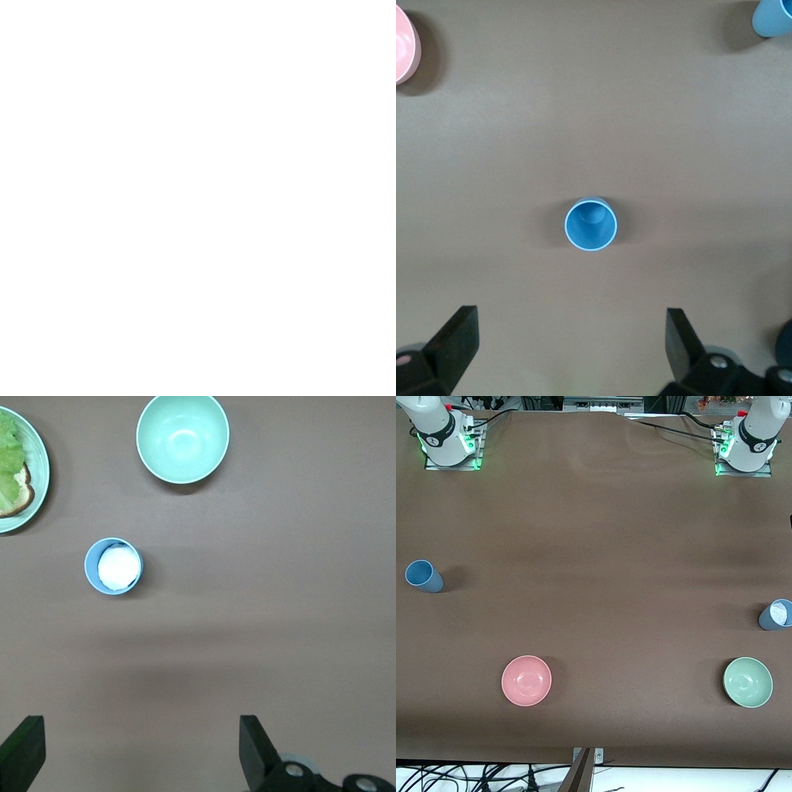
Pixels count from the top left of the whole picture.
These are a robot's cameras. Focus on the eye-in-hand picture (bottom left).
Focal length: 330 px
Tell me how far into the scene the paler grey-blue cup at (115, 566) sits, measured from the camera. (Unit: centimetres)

55.7

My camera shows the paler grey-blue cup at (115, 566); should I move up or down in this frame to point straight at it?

up

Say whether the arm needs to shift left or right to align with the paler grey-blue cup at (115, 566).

left

